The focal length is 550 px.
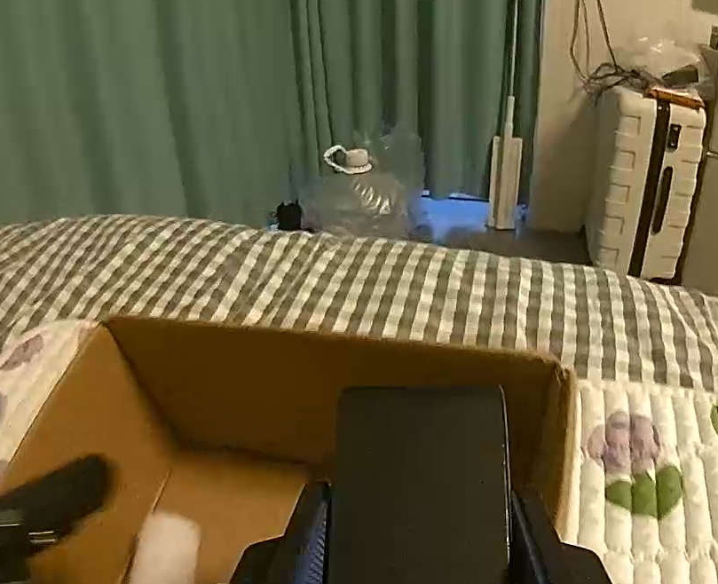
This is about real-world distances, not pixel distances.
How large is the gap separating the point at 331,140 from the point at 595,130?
1.019 m

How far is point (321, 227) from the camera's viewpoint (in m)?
1.526

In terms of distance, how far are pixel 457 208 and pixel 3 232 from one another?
5.845 feet

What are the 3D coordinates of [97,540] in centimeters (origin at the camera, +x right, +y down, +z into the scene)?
(-13.9, 12.1, 23.7)

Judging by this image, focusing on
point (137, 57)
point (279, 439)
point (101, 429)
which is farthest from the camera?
point (137, 57)

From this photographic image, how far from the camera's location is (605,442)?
28.1 cm

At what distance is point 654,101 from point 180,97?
129.7 cm

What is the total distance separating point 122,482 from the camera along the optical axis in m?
0.262

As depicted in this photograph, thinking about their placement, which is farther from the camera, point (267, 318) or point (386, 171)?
point (386, 171)

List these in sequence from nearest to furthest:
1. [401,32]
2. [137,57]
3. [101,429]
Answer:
[101,429], [137,57], [401,32]

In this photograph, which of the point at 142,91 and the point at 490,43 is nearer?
the point at 142,91

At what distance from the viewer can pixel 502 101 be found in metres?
1.889

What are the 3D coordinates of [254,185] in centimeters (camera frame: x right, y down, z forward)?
(-37.1, -37.9, 188.5)

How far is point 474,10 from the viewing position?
176.2cm

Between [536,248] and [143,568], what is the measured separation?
6.151ft

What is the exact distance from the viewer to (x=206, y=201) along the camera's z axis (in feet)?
5.313

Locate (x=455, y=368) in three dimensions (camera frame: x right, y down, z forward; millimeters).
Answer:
(37, 29, 206)

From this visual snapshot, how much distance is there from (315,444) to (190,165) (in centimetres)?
140.8

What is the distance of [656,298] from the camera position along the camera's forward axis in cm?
38.0

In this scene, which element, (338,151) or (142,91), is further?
(338,151)

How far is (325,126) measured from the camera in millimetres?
2117

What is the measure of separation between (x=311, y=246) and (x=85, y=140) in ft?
3.156

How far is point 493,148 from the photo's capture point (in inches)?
77.74
